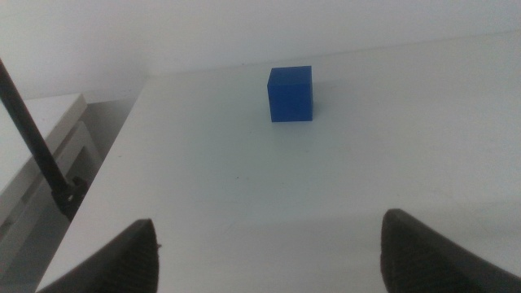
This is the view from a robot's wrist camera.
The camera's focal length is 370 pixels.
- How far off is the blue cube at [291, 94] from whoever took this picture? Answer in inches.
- The camera is 16.1 inches from the blue cube at [291, 94].
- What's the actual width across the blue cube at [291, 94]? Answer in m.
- That'd be about 0.049 meters.
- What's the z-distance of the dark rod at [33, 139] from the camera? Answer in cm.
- About 41.2 centimeters from the camera.
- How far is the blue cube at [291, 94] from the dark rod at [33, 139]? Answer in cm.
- It comes to 29.0 centimeters.
